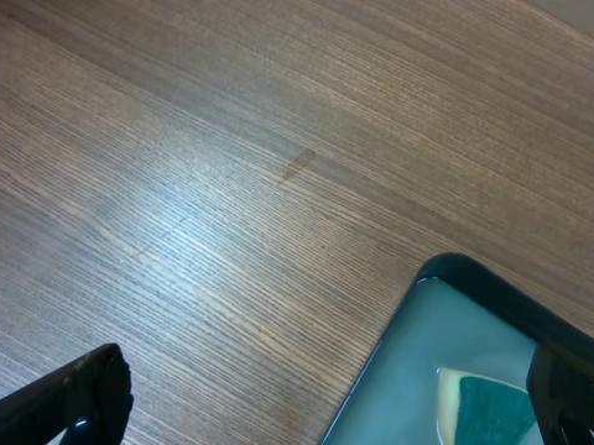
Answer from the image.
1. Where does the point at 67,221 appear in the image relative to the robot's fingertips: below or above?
In the image, the point at 67,221 is above the robot's fingertips.
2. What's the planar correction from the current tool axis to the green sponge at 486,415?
In the plane normal to the approach direction, the tool must move to align with the green sponge at 486,415 by 8.9 cm right and 12.5 cm down.
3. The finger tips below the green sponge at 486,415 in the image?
No.
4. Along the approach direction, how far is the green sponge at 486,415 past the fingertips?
The axial distance from the jaws to the green sponge at 486,415 is 8.4 cm.
